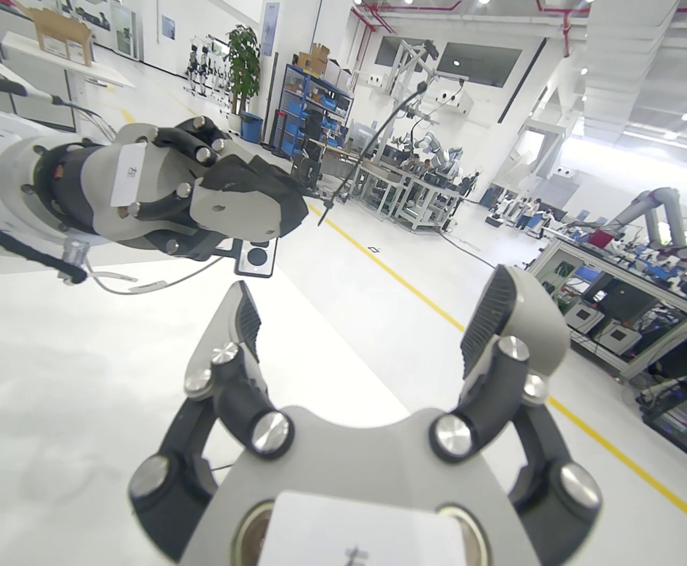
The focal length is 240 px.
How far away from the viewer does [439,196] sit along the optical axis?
14.010ft

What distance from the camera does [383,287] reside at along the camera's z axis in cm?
227.6

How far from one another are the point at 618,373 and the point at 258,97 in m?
6.69

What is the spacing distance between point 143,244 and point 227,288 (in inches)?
20.17

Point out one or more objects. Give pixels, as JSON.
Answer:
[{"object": "zip tie", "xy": [369, 143]}]

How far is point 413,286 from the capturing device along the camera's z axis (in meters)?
2.48

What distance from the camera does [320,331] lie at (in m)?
0.60

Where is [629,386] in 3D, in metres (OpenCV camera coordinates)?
(2.564, 1.180, 2.307)

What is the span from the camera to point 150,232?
131mm

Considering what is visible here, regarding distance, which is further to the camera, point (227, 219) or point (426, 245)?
point (426, 245)

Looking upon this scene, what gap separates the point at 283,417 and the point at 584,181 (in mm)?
8063

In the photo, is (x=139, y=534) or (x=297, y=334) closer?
(x=139, y=534)

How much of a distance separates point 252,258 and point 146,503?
200 millimetres

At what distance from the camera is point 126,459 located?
0.30 meters

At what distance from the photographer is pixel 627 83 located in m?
4.17

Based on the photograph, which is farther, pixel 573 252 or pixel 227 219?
pixel 573 252

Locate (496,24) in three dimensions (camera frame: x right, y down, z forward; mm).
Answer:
(3069, -5565, 5534)

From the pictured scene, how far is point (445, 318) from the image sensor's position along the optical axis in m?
2.23
